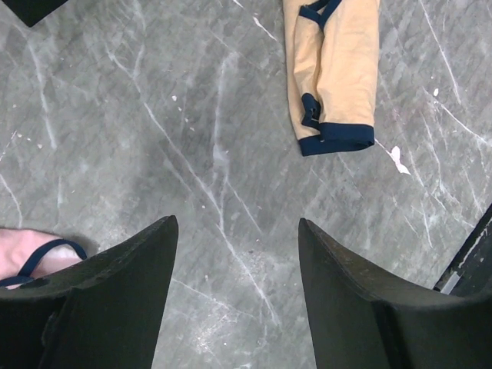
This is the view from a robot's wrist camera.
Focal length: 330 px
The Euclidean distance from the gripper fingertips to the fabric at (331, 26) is 22.6 cm.
